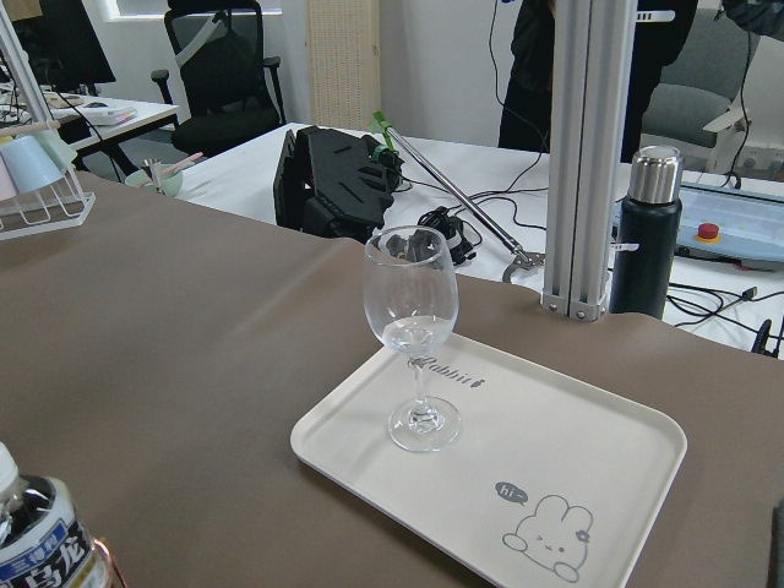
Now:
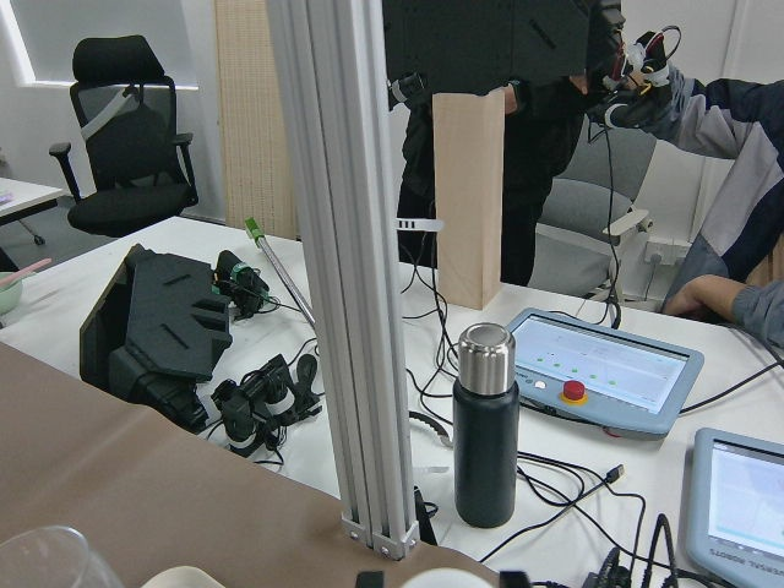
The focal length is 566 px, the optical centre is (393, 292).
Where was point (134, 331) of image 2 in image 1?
[321, 185]
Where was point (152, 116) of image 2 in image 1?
[240, 42]
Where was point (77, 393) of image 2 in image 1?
[281, 234]
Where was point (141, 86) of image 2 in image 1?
[229, 12]
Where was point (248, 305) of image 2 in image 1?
[390, 181]
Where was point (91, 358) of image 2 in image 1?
[283, 210]
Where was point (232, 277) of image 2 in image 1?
[374, 157]
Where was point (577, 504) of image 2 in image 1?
[718, 313]
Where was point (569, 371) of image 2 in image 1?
[698, 221]
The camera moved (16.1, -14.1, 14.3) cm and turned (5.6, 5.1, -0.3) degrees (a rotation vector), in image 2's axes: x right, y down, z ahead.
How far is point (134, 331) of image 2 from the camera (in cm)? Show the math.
In image 1: (321, 185)
Lens distortion: small
With the camera's turn undone = (321, 185) rotated by (-5.6, -5.1, 0.3) degrees = (271, 240)
Disparity in x = 271 − 134 = 137 px
Pixels from centre = 271 − 393 = -122 px
Depth = (focal length × move right − pixels from centre × move ahead) ÷ disparity = (566 × 16.1 − (-122) × 14.3) ÷ 137 = (9112.6 − (-1744.6)) ÷ 137 = 10857.2 ÷ 137 = 79.2 cm
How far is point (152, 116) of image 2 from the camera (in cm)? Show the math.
In image 1: (240, 42)
Lens distortion: small
With the camera's turn undone = (240, 42) rotated by (-5.6, -5.1, 0.3) degrees = (193, 99)
Disparity in x = 193 − 152 = 41 px
Pixels from centre = 193 − 393 = -200 px
Depth = (focal length × move right − pixels from centre × move ahead) ÷ disparity = (566 × 16.1 − (-200) × 14.3) ÷ 41 = (9112.6 − (-2860)) ÷ 41 = 11972.6 ÷ 41 = 292.0 cm
